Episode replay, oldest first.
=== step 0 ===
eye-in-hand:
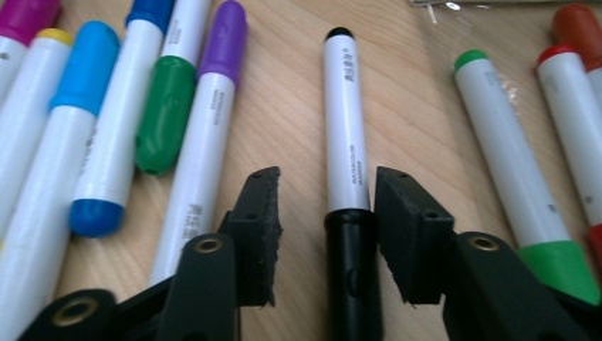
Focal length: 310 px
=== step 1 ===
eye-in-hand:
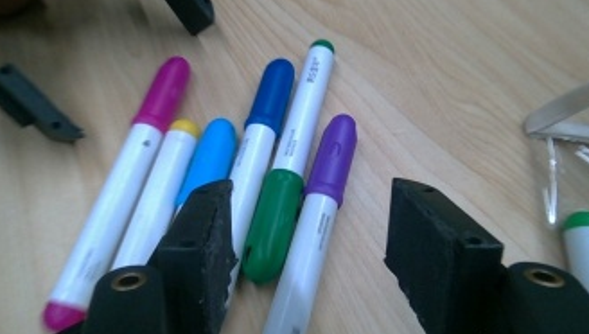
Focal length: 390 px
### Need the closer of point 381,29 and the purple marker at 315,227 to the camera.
the purple marker at 315,227

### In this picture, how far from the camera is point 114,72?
20.7 cm

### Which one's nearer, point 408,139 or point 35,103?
point 35,103

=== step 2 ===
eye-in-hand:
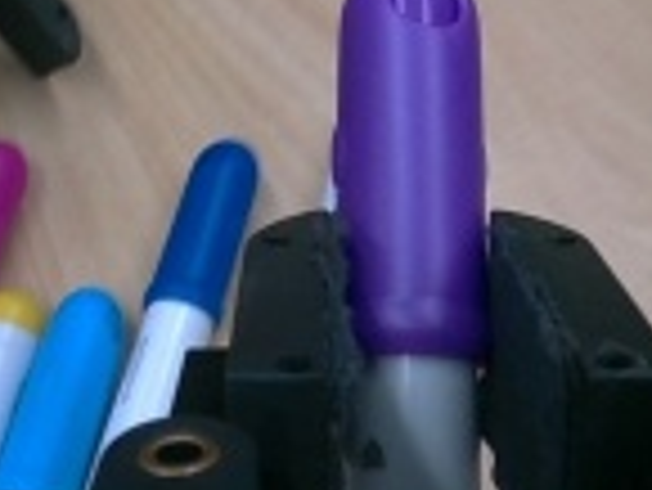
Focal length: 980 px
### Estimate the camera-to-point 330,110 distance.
25.3 cm

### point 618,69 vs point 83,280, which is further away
point 618,69

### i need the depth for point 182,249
21.0 cm

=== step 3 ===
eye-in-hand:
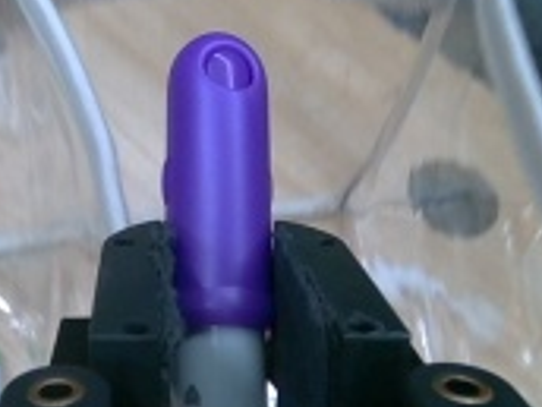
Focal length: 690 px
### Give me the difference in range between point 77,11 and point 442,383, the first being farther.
32.3 cm

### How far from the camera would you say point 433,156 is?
40.5 cm

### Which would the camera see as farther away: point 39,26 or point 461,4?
point 461,4

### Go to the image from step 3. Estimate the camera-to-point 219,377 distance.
10.0 cm

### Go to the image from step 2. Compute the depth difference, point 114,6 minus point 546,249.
16.9 cm

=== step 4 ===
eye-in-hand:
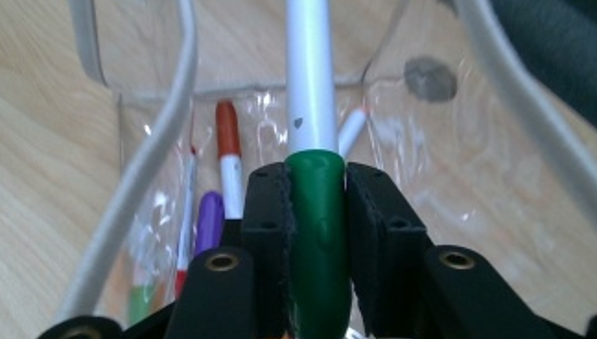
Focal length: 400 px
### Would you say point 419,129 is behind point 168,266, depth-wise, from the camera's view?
yep

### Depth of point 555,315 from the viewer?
30.6 cm

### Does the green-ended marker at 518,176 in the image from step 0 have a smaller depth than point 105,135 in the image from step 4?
yep

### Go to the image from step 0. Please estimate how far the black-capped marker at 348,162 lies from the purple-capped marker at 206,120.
5.3 cm

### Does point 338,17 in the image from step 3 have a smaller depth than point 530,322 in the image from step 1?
nope

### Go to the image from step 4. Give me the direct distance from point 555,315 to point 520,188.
10.0 cm

